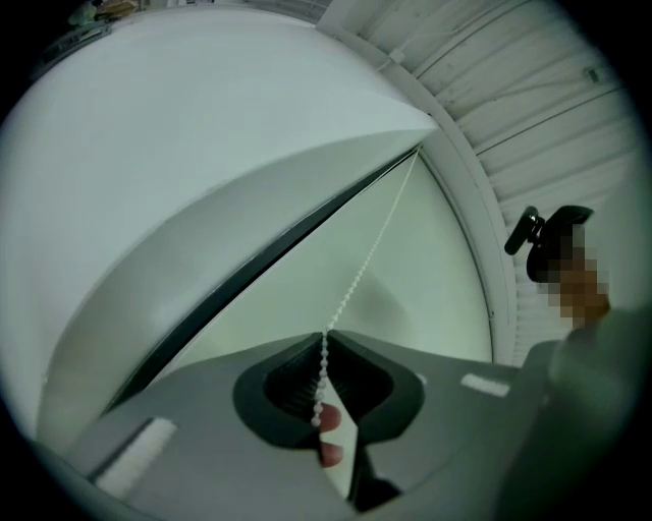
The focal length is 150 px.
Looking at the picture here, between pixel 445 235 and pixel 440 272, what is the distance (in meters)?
0.253

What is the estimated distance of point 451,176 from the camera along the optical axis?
2.399ft

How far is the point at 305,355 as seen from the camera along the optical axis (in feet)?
0.261

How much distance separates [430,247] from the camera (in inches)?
21.78

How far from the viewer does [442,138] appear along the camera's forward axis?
0.649 m

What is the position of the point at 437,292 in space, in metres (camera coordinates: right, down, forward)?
(0.436, 0.130, 0.510)

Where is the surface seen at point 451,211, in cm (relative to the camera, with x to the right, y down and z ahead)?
(85.4, -32.4, 83.6)

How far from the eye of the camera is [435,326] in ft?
1.516

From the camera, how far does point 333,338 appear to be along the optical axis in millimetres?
90

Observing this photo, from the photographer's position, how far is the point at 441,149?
2.238 feet

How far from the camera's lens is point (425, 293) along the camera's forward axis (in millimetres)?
464

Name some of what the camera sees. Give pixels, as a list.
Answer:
- bead chain (372, 250)
